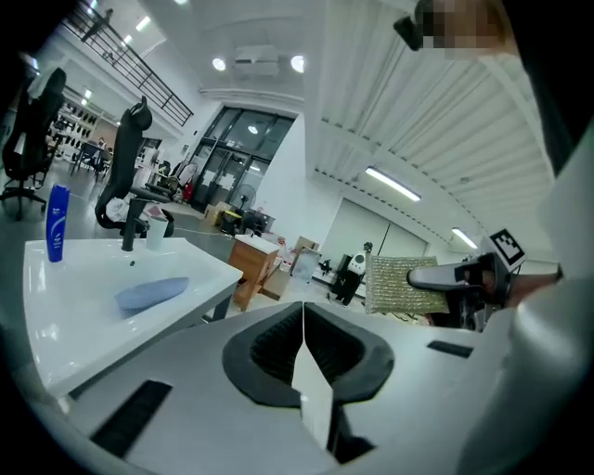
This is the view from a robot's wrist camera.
- distance camera to point (247, 297): 1.40 meters
- Euclidean distance point (266, 162) to point (187, 125): 3.77 meters
- farther from viewpoint point (266, 162) vs point (281, 299): Point (266, 162)
- point (393, 217) depth (from camera): 3.81 meters
- Distance (point (281, 299), point (259, 121)): 5.54 meters
- depth to point (259, 121): 4.07 meters
